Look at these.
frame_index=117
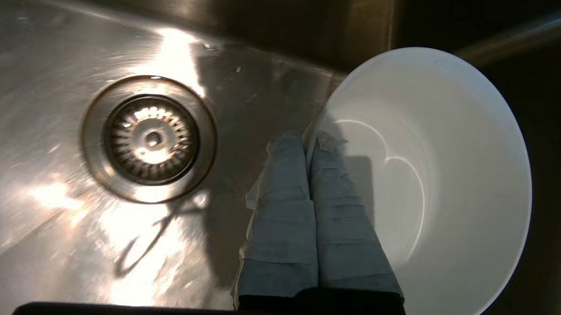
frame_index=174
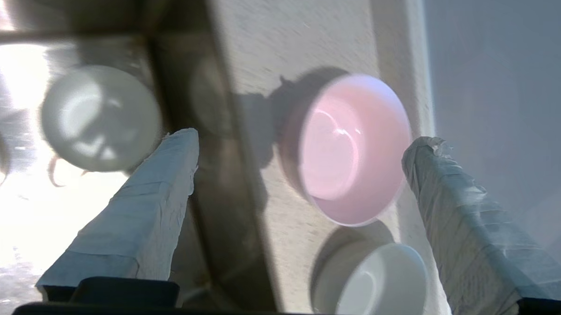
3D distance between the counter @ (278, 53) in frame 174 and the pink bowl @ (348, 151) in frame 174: 12 centimeters
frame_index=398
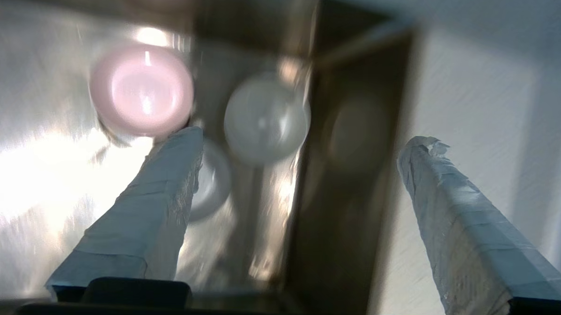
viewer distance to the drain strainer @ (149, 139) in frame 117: 28 centimeters
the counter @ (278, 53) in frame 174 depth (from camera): 27 centimeters
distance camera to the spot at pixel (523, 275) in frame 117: 20 centimeters
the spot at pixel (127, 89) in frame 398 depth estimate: 39 centimeters
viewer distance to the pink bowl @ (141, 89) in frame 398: 39 centimeters
